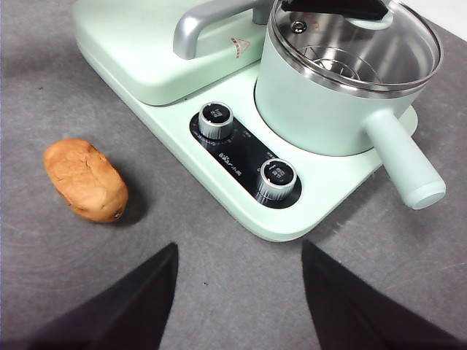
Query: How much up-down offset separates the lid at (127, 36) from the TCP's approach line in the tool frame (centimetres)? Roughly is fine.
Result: up by 8 centimeters
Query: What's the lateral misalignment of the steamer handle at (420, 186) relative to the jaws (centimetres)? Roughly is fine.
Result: right by 13 centimeters
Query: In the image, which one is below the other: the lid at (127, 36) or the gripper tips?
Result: the gripper tips
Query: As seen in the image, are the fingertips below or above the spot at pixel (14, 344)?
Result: above
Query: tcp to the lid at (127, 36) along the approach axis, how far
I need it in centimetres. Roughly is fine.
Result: about 26 centimeters
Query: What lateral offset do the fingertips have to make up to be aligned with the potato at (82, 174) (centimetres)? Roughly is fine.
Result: left by 14 centimeters
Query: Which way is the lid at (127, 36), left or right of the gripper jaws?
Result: left
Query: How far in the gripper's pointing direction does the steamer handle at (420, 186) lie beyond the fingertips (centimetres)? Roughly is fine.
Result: about 12 centimeters
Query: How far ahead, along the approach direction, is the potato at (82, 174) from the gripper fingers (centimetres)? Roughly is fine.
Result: about 17 centimeters
